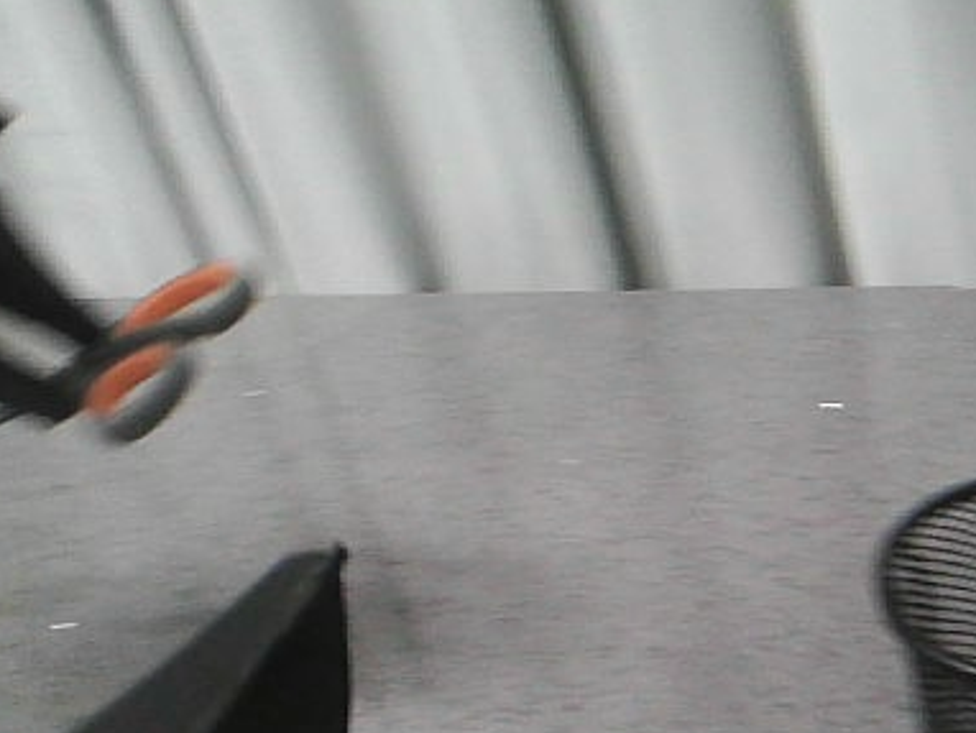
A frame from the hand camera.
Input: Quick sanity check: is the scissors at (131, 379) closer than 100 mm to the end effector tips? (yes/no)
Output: no
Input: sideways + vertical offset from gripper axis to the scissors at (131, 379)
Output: left: 181 mm, then down: 107 mm
